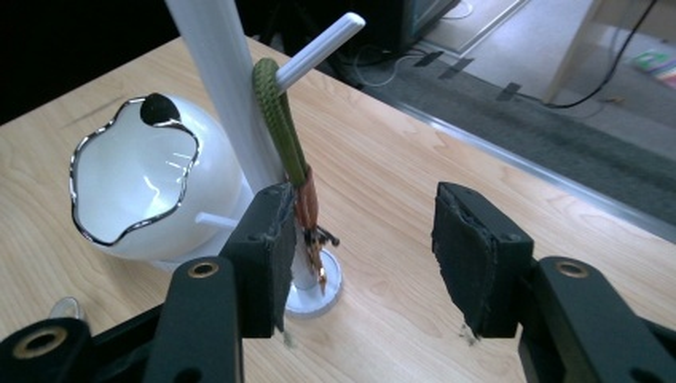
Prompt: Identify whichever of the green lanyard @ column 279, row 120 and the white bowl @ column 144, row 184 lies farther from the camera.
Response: the white bowl

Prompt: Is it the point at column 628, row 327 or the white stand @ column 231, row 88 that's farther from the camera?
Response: the white stand @ column 231, row 88

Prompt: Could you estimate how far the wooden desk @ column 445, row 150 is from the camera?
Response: 37.2 cm

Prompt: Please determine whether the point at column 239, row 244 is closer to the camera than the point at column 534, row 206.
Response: yes

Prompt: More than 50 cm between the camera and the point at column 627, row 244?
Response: no

